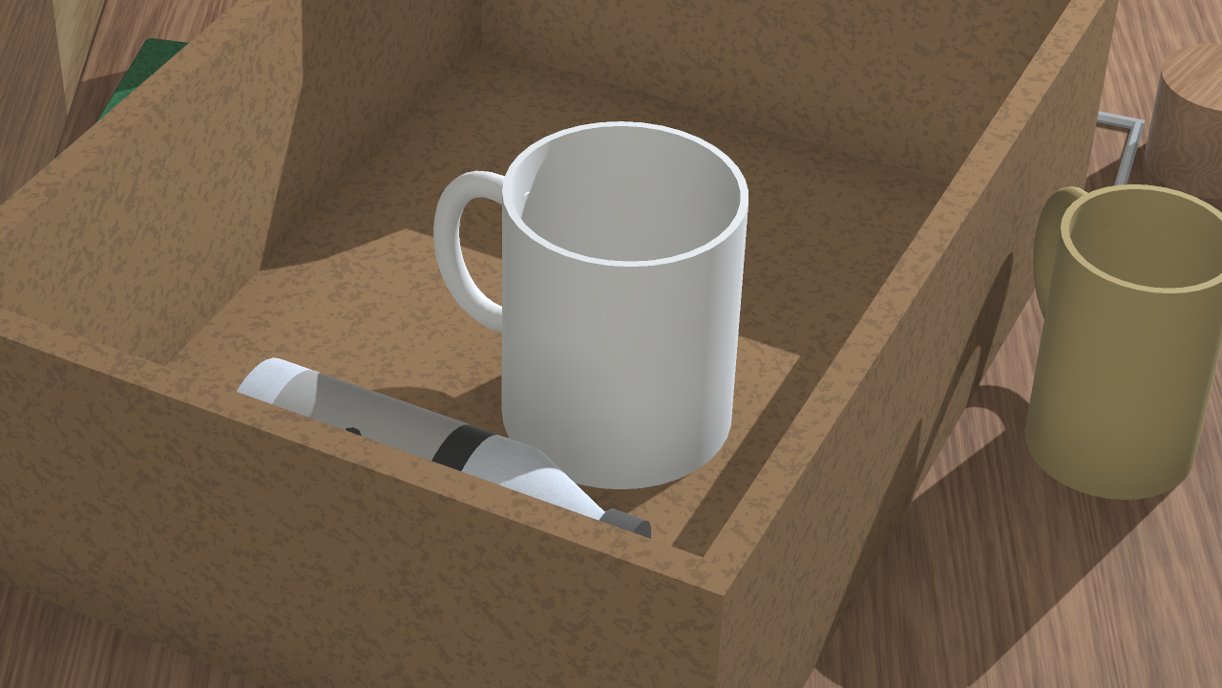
Q1. Does the hex key at (1130, 143) lie beyond 230 cm of the camera? (yes/no)
A1. no

Q2. How far does the camera sit from the mug at (1125, 337)?
A2. about 90.2 cm

Q3. Give me the depth of the point at (725, 86).
A3. about 112.5 cm

Q4. Could you tell me how far apart the point at (834, 189) and the hex key at (1130, 143) really are?
A4. about 14.0 cm

Q5. Quick one: depth of the point at (834, 189)?
A5. about 109.4 cm

Q6. Would you say the point at (831, 279) lies more than 250 cm from where the camera is? (yes/no)
A6. no

